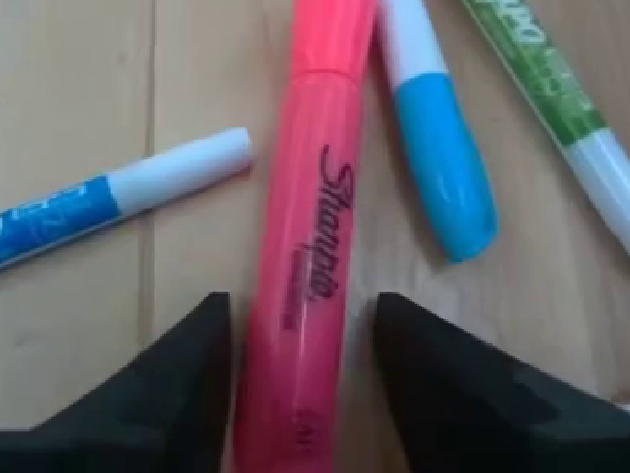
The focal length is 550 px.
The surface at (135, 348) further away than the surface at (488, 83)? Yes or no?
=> no
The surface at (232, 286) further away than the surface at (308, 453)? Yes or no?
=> yes
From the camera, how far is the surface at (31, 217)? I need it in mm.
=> 103
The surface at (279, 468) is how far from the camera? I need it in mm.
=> 89
